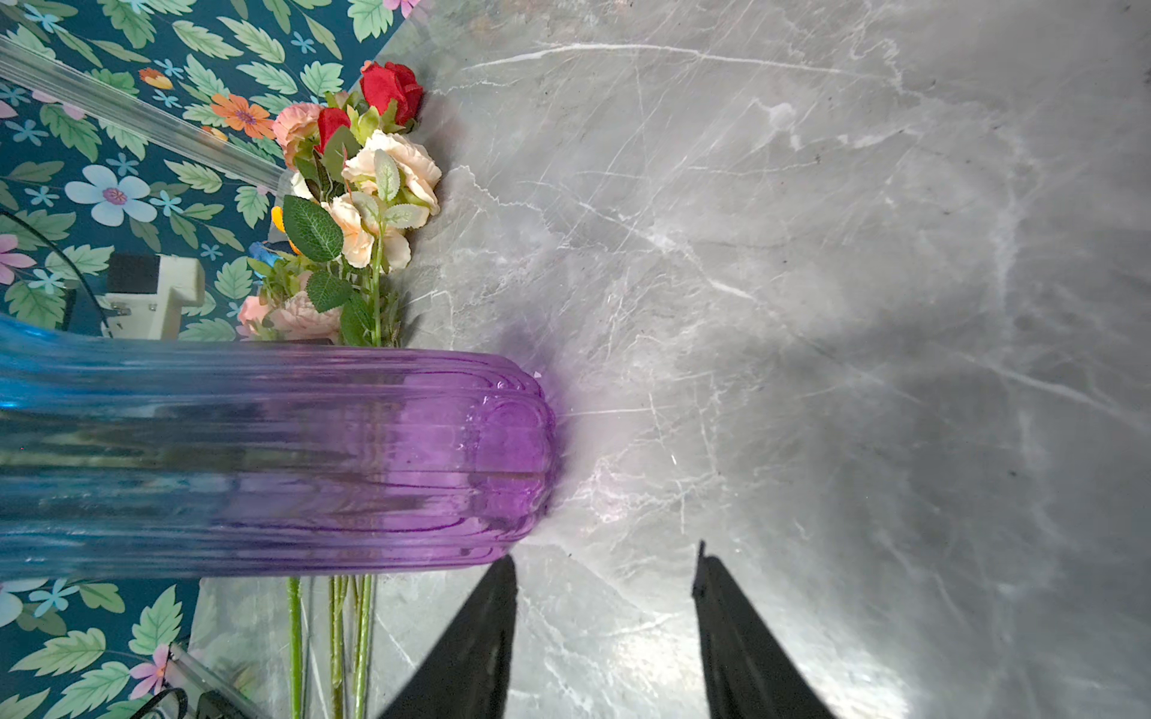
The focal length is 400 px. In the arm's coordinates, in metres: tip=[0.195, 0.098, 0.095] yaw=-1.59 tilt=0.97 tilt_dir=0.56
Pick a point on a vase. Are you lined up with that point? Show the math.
Vase: at (189, 458)
Spot straight below the gripper: (732, 537)
Gap right in the image ≈ -0.156 m
Gap up in the image ≈ 0.028 m
Image right, in the arm's axes = (cos(yaw), sin(yaw)) = (cos(-1.59), sin(-1.59)) = (-0.019, -1.000)
Image up, in the arm's axes = (-sin(yaw), cos(yaw)) = (1.000, -0.019)
Move = gap right × image right + gap up × image up = -0.156 × (-0.019, -1.000) + 0.028 × (1.000, -0.019) = (0.031, 0.155) m
Target = tip + move = (0.195, 0.098) + (0.031, 0.155) = (0.226, 0.253) m
Distance to move = √(0.031² + 0.155²) = 0.158 m
Lined up (within 0.02 m)? 0.158 ≥ 0.02, so no
